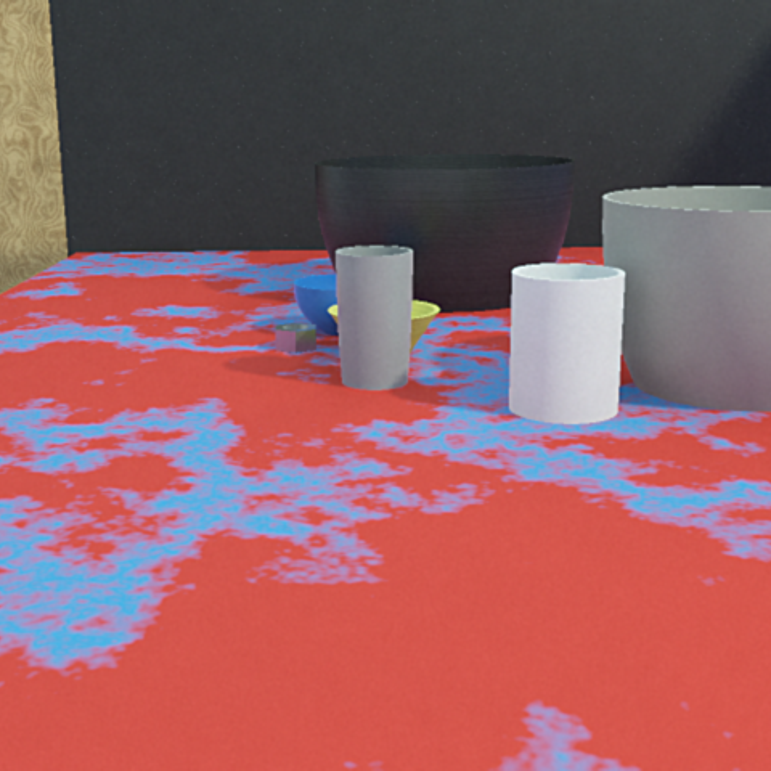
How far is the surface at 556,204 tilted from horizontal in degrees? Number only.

84

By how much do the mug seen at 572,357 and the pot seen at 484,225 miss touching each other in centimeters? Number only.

23.2

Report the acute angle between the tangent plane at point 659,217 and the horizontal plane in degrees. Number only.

89

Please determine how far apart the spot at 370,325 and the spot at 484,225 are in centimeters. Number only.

27.6

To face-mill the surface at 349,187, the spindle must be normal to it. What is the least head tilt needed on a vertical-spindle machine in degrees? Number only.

88

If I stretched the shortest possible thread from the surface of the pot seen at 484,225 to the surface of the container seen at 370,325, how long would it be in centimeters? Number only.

20.4

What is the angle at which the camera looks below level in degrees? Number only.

15

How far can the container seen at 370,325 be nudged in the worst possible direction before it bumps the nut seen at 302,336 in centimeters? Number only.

8.6

